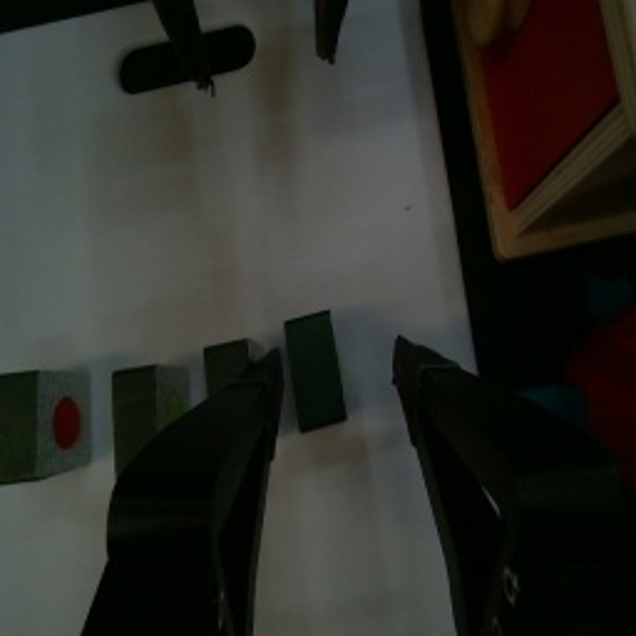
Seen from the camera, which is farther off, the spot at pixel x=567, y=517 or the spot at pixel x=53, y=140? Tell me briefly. The spot at pixel x=53, y=140.
